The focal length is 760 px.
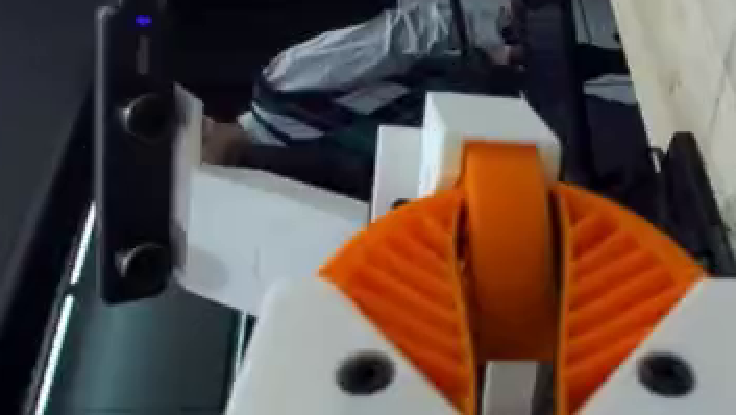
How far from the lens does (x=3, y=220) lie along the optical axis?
260.7 cm

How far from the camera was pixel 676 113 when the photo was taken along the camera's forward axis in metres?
0.514

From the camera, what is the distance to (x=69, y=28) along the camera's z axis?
10.143ft

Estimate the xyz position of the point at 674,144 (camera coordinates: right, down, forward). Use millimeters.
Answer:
(203, -41, 481)

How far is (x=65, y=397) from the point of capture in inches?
116.15

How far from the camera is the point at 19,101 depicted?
2.876 metres

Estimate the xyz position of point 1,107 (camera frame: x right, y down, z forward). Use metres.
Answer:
(-1.241, -0.351, 2.847)

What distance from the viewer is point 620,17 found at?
674 mm

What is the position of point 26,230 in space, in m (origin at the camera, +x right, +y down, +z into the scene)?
(-1.048, 0.065, 2.598)

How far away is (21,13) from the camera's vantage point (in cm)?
309.8

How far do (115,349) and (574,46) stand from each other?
2521 mm

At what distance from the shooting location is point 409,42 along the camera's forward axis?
1704 millimetres

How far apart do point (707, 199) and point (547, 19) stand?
67.4cm

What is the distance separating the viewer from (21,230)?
2594mm
